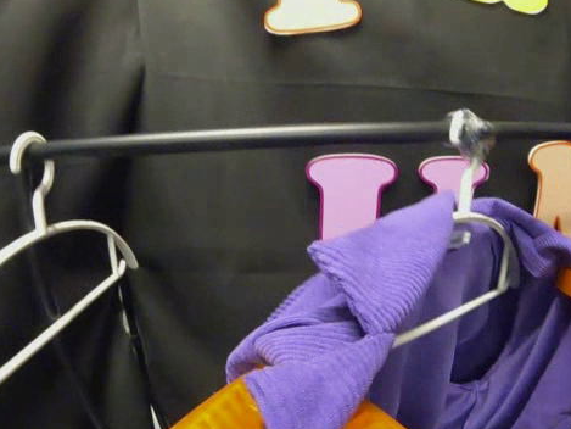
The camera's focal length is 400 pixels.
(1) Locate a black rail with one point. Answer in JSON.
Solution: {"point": [297, 134]}
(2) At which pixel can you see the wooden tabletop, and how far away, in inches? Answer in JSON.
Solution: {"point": null, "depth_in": null}
